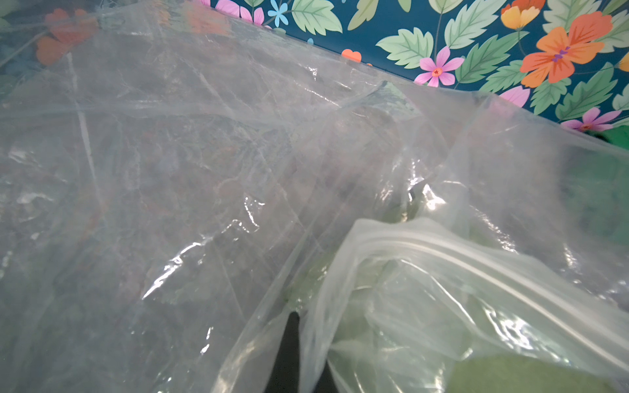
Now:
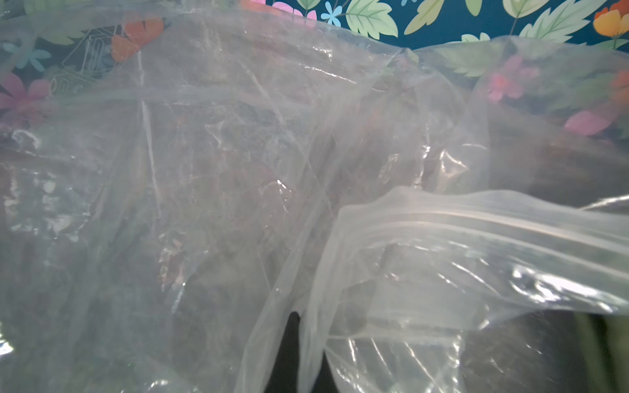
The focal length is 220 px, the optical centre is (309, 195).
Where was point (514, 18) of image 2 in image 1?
[439, 13]
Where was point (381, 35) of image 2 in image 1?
[327, 32]
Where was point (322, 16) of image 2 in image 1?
[269, 13]
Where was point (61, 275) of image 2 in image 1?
out of view
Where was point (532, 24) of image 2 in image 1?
[454, 19]
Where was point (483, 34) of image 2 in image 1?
[415, 29]
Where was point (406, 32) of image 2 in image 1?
[349, 28]
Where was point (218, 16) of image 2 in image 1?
[159, 14]
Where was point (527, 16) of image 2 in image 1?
[450, 12]
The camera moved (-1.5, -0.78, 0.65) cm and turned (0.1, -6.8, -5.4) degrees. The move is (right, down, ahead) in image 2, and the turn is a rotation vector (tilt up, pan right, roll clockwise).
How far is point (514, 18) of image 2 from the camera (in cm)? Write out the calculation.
In image 1: (439, 13)
Lens distortion: small, but non-square pixels can throw off triangulation
Depth by eye ≈ 25.3 cm
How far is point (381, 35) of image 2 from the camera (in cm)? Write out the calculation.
In image 1: (327, 32)
Lens distortion: small, but non-square pixels can throw off triangulation
Depth by eye ≈ 31.9 cm
